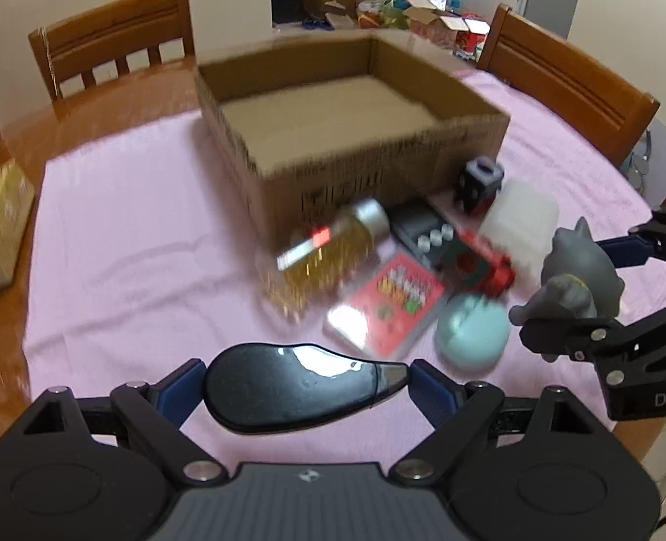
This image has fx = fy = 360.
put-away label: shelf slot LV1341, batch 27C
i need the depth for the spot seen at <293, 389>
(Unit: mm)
132 millimetres
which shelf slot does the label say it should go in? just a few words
slot LV1341
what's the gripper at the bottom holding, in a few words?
a shiny black oblong object
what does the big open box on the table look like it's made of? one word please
cardboard
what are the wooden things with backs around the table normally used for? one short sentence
they're used for sitting on.
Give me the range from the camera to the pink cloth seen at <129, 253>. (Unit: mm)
266 millimetres
